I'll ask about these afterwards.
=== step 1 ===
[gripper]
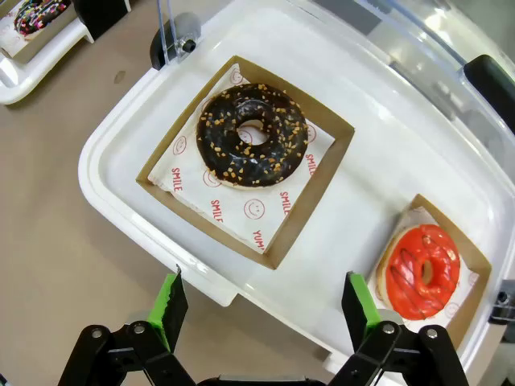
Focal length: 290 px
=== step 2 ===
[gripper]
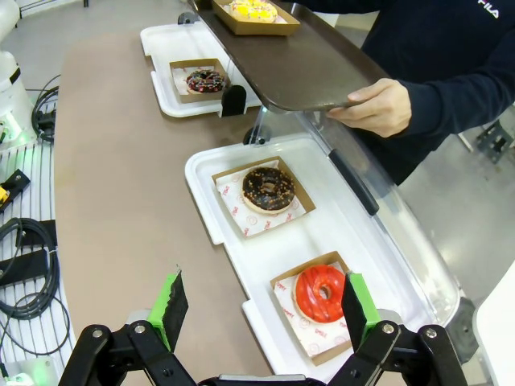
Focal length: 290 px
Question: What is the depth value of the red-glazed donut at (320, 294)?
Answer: 0.416 meters

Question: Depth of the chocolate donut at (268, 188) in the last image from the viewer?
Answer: 0.506 meters

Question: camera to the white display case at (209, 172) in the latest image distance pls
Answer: 0.519 meters

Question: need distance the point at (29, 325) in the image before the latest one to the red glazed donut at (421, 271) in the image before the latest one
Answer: 0.383 meters

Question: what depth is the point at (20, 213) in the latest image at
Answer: 0.542 meters

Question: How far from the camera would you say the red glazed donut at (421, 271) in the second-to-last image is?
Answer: 0.229 meters

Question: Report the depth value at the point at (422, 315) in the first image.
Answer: 0.229 meters

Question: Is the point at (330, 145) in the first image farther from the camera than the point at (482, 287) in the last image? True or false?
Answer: false

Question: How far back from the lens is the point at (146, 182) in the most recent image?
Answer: 0.498 meters

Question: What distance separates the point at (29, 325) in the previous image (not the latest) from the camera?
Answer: 0.207 meters

